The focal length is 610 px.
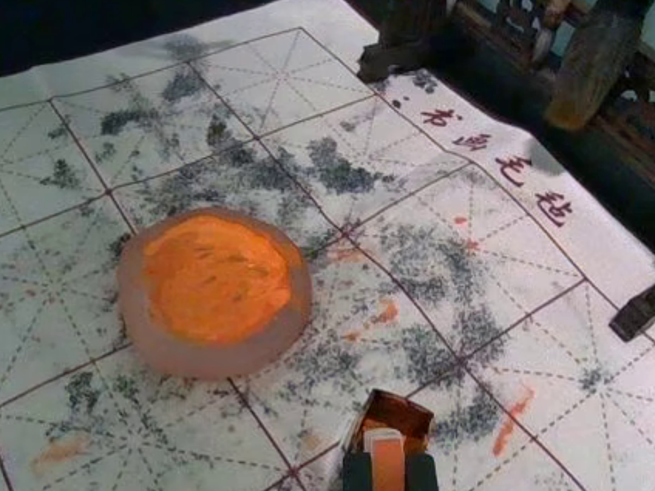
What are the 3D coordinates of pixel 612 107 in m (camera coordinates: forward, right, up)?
(0.325, 0.155, 0.075)

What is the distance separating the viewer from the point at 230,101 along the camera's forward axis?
0.422m

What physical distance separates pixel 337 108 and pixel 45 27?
8.98 inches

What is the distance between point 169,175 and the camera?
37.3 cm

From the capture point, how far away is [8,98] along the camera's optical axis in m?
0.409

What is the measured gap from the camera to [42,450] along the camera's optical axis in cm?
26.0

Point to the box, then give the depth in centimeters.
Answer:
(394,413), 23.9 centimeters

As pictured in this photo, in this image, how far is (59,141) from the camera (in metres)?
0.385

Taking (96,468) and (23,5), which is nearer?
(96,468)

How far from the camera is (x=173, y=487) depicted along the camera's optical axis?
0.252 metres

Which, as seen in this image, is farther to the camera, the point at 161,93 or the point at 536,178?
the point at 161,93

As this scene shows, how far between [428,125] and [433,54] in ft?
0.240

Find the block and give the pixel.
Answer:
(386, 463)

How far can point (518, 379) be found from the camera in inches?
11.42

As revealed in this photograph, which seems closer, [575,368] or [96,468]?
[96,468]

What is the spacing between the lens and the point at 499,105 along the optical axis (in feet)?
1.414

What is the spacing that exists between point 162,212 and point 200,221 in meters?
0.034

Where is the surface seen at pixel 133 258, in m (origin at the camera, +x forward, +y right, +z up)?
(0.314, -0.098, -0.007)

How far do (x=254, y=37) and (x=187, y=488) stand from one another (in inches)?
13.43
